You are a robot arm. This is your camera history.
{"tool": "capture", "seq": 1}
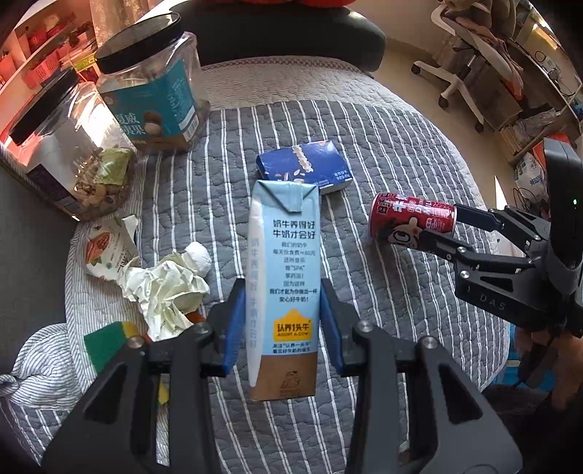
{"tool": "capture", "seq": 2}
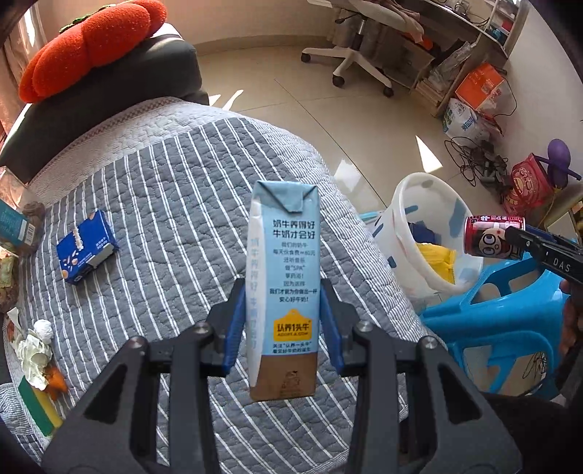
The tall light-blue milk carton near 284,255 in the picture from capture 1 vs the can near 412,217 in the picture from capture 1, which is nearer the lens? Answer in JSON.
{"result": "tall light-blue milk carton"}
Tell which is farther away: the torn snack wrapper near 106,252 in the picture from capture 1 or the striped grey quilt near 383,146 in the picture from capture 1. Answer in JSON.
{"result": "striped grey quilt"}
